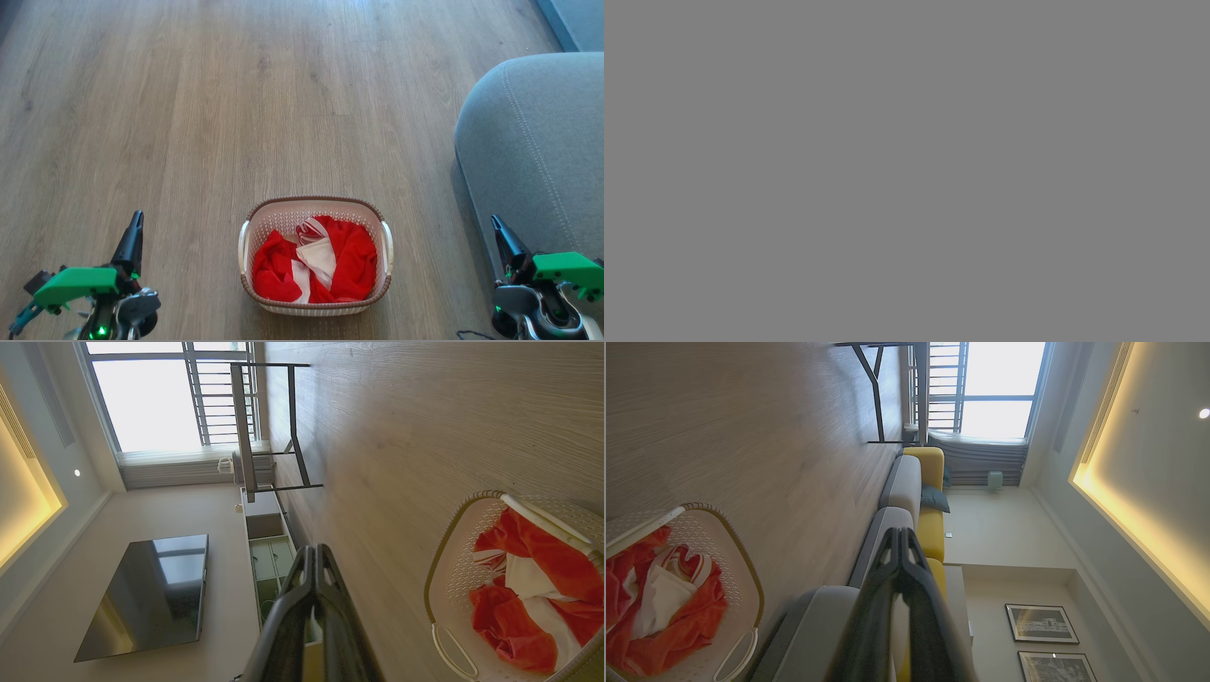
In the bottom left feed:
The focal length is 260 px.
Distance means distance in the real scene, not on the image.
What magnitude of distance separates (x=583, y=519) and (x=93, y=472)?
13.715ft

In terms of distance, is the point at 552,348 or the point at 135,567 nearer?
the point at 552,348

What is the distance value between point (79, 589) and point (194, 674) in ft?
4.177

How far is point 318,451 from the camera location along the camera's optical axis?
1662mm

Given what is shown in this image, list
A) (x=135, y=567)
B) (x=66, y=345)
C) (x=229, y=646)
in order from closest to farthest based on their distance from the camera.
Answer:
1. (x=229, y=646)
2. (x=135, y=567)
3. (x=66, y=345)

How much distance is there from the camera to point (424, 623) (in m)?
0.765

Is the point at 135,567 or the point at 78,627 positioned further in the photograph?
the point at 135,567

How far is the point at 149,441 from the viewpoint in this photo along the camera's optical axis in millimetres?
3518

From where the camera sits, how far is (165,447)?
11.844 feet

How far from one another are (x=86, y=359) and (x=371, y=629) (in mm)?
3926

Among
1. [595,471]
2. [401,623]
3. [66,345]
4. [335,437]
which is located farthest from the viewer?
[66,345]

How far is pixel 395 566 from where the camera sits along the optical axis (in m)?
0.899

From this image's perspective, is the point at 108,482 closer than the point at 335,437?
No

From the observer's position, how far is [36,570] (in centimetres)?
216.5

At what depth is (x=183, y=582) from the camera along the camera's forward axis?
6.657 ft

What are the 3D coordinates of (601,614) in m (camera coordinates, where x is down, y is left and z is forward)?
(0.127, -0.368, 0.287)

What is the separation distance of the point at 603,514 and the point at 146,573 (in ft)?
8.138

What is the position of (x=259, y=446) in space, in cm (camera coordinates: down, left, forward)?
(-93.7, 59.8, 368.3)

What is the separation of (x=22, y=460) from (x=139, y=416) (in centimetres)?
140.0

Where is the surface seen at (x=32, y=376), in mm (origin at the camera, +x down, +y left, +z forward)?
(-1265, 2526, 2360)

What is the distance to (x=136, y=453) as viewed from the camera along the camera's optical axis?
352.3 cm

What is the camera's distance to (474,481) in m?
0.541

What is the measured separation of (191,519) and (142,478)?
3.982ft
